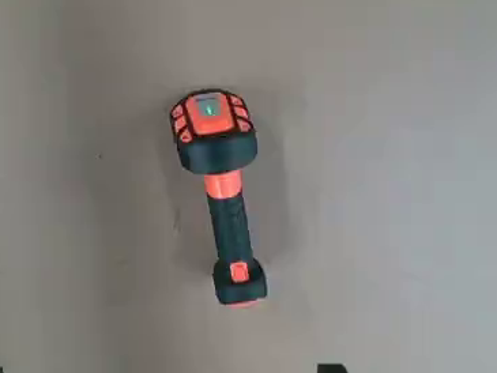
### left or right for the scanner located at <219, 188>
right

### What's the remaining forward stroke to the scanner located at <219, 188>?
~12 inches

### Self-check: in my camera frame, up or down to aim at the scanner located at <219, 188>?
up

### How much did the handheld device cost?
Can't tell from the photo.

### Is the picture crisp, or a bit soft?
It's a bit soft, with fine details looking blurry.

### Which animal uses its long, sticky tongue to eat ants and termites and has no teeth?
The giant anteater.

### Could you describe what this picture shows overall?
A handheld device in dark and orange-red colours, which looks like a cordless barcode scanner, lies on a plain greyish surface. The surface around it is mostly bare, with a small dark shape just showing at the bottom edge.

